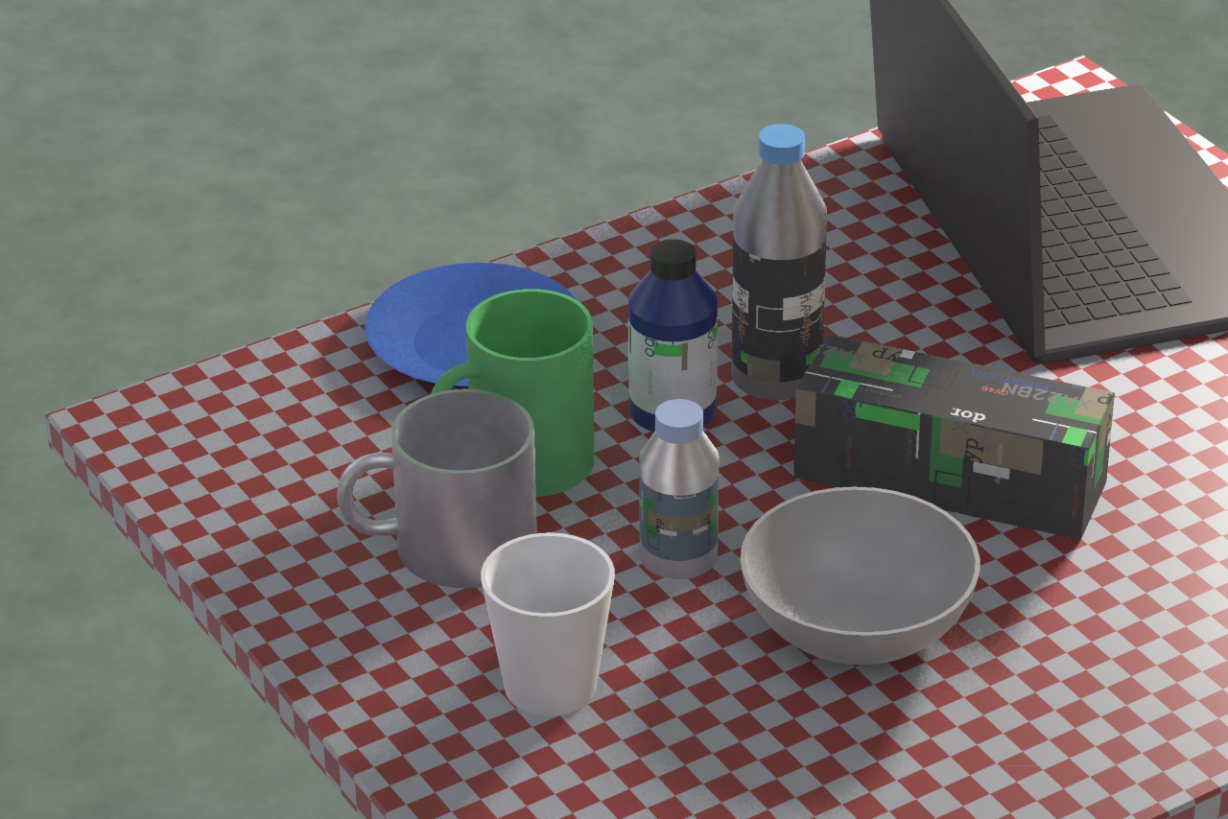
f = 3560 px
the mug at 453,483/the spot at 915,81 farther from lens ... The spot at 915,81.
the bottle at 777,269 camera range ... 2.36 m.
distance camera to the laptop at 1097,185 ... 2.61 m.
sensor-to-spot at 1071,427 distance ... 2.27 m.
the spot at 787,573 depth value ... 2.24 m.
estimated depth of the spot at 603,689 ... 2.18 m.
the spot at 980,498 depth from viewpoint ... 2.30 m.
